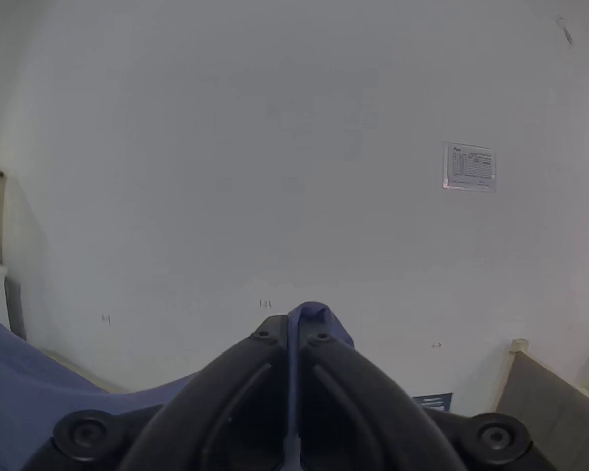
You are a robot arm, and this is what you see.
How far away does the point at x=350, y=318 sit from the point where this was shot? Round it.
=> 92 centimeters
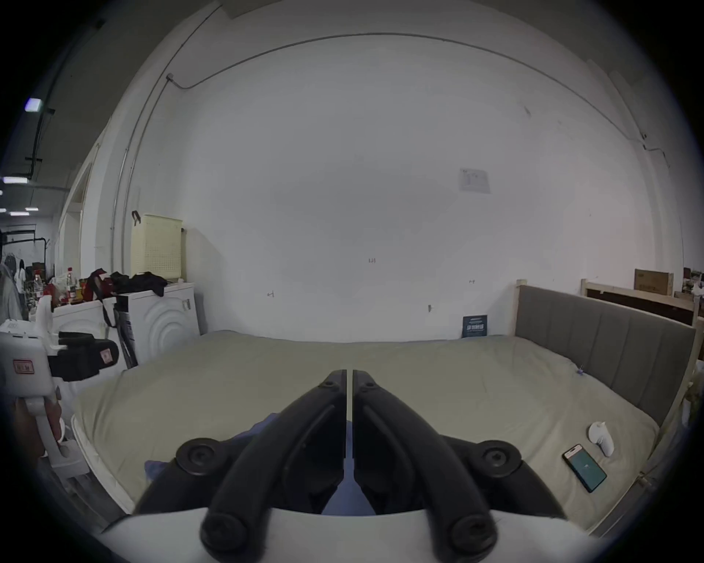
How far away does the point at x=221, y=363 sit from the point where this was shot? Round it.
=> 80 centimeters
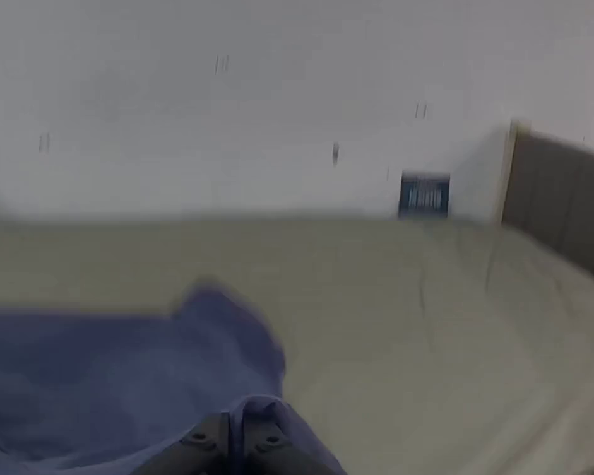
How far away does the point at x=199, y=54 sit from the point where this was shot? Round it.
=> 95 centimeters
